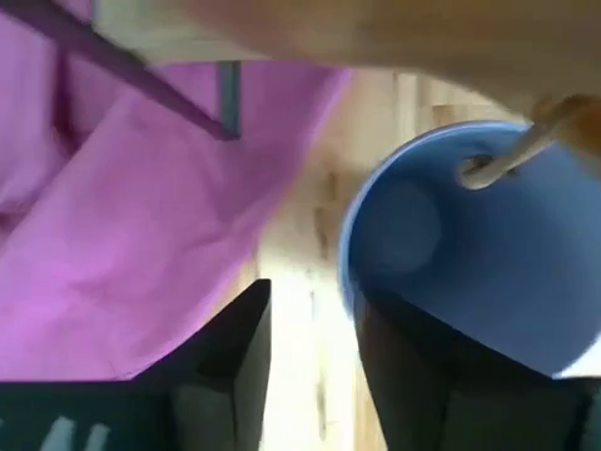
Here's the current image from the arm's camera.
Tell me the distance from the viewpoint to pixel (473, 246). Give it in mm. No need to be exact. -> 194
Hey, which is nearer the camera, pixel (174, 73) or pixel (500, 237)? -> pixel (500, 237)
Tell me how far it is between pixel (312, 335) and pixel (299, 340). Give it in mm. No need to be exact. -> 8
